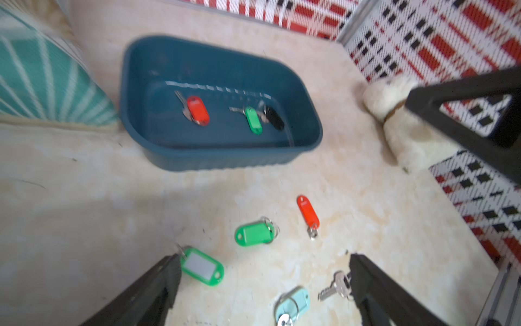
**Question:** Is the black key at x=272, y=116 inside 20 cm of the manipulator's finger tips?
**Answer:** No

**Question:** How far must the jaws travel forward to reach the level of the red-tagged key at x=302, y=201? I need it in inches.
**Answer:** About 6 in

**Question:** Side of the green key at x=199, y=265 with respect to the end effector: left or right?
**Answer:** Left

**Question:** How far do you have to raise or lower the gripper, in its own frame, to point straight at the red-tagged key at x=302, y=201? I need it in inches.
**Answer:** Down 4 in

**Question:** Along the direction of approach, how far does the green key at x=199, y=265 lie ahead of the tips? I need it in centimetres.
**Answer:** About 6 cm

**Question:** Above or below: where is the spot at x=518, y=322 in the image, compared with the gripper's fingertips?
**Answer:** Below

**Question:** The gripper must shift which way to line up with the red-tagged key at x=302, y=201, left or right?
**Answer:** Right

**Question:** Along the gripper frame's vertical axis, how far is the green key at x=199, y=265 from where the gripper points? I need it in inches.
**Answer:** Down 4 in

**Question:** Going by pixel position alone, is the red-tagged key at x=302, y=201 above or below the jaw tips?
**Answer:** Above

